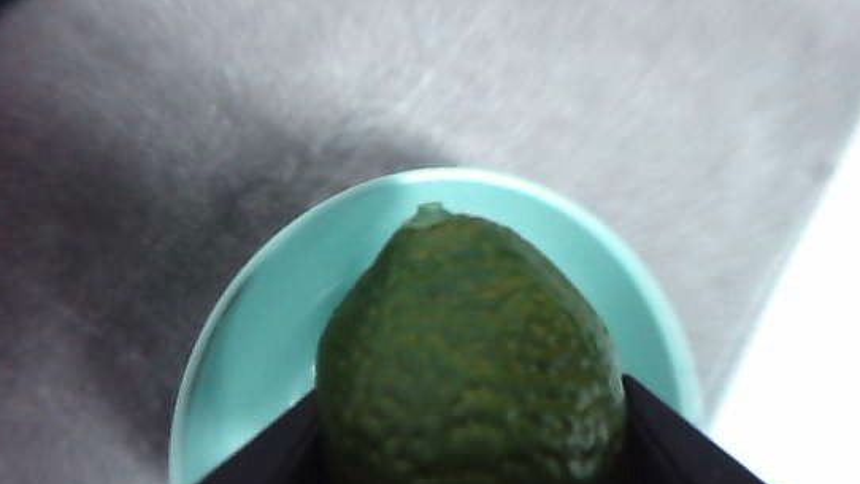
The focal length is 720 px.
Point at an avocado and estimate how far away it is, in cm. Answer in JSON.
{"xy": [472, 399], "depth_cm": 10.0}
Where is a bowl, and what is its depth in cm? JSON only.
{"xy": [249, 372], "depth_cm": 16.6}
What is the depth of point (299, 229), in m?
0.16
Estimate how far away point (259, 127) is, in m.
0.21
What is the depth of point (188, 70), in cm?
20.7
